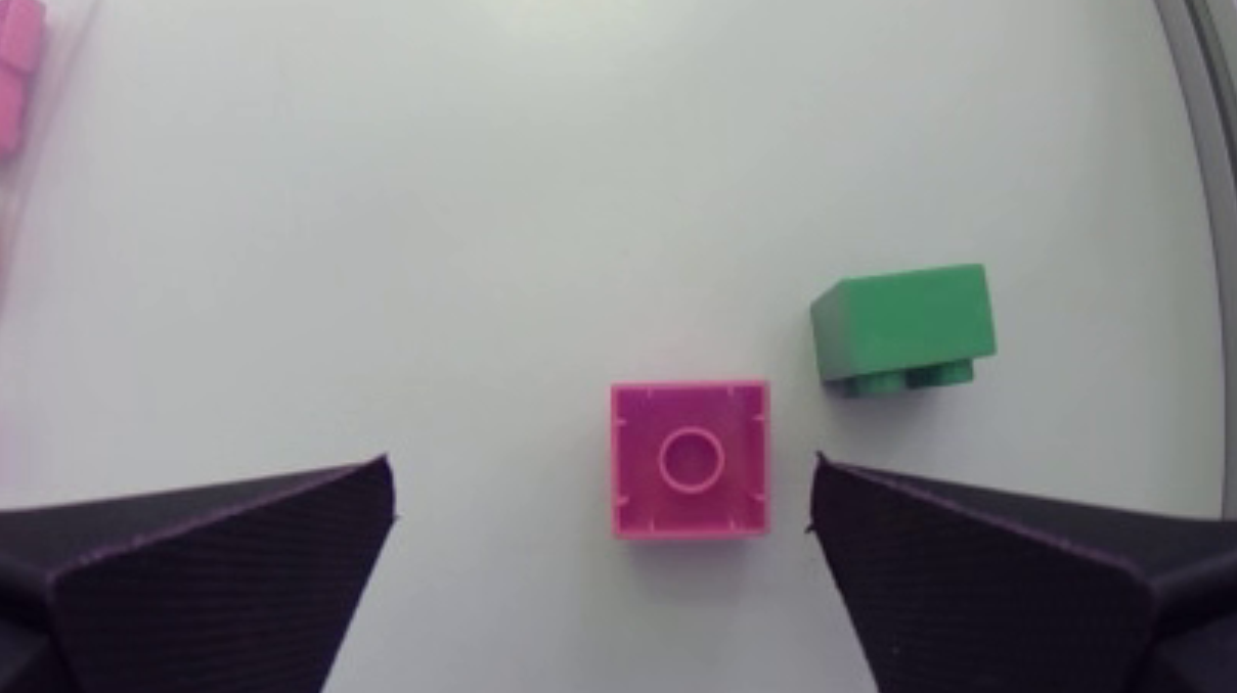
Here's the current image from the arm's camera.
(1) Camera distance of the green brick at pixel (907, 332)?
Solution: Depth: 12.5 cm.
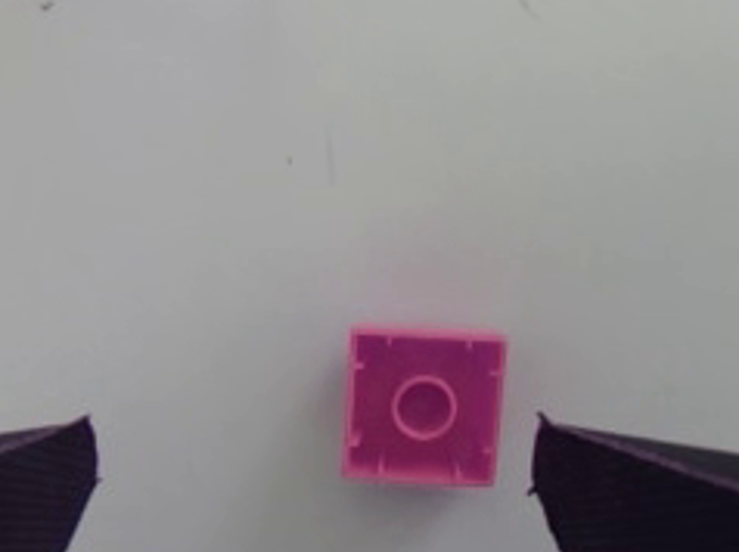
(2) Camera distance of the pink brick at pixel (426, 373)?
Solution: Depth: 13.9 cm.
